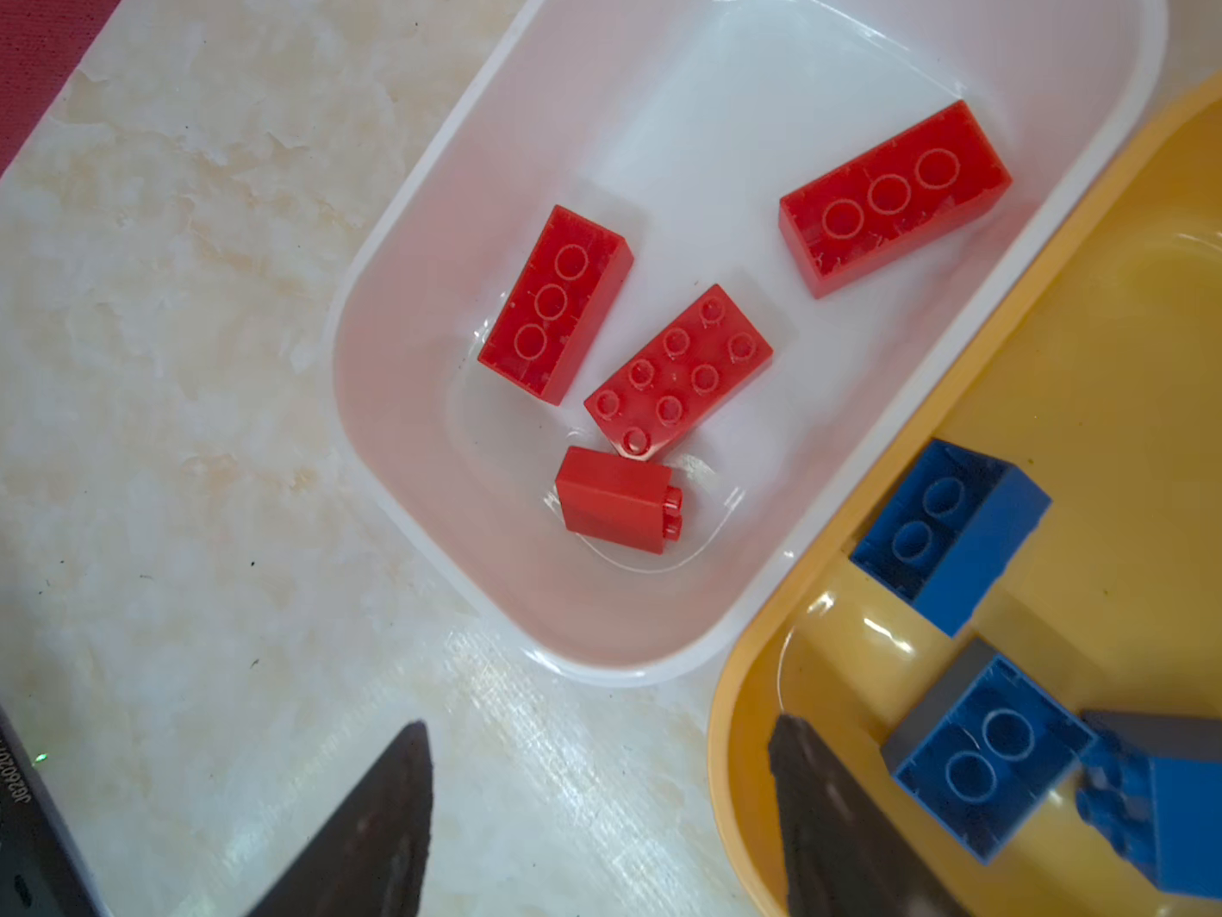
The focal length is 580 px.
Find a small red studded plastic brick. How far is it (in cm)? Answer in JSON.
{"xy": [578, 265], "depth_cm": 22.2}
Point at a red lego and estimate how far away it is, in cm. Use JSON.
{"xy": [923, 182], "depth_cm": 19.0}
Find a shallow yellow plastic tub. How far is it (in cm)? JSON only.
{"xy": [1187, 372], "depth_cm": 18.4}
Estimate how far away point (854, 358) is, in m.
0.21
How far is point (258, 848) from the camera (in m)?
0.26
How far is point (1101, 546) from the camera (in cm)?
18.6
